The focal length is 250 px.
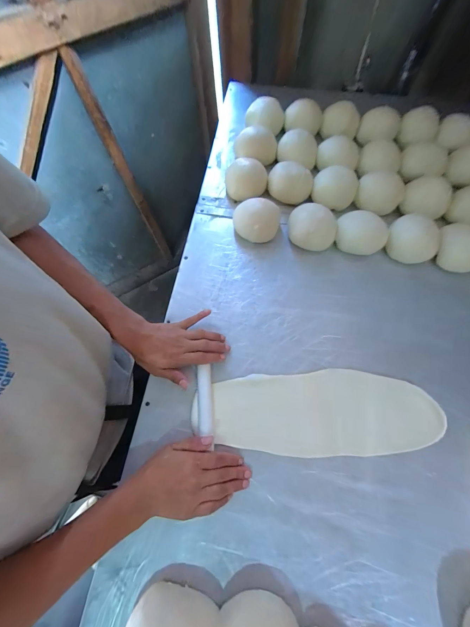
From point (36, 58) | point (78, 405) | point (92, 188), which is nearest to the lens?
point (78, 405)

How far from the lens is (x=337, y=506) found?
0.346 m

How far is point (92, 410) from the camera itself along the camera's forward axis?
0.305m

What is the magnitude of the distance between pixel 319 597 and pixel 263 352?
321 millimetres

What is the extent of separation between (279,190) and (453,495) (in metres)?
0.598

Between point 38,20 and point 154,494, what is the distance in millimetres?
905

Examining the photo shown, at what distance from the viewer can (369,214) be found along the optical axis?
46.1cm

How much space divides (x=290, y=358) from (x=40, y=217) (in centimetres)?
39.3

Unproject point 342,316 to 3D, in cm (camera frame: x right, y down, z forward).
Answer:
(19.8, 0.5, 45.2)

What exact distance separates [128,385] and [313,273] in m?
0.419

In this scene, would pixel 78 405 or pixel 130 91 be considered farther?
pixel 130 91

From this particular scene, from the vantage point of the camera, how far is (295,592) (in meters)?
0.314

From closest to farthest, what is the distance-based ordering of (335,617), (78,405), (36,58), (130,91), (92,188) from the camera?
(78,405) → (335,617) → (36,58) → (130,91) → (92,188)

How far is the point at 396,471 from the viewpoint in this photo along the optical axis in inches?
14.16

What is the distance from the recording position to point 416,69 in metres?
0.658

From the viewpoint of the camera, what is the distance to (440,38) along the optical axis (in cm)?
60.3

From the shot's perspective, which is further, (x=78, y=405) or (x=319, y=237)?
(x=319, y=237)

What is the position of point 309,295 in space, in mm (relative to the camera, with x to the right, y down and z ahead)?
(141, -35, 468)

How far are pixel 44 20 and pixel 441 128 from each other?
2.953 ft

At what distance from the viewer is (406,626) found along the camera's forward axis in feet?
0.982

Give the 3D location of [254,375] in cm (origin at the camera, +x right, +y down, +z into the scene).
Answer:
(3.2, 10.3, 40.8)

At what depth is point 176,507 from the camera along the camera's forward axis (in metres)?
0.304
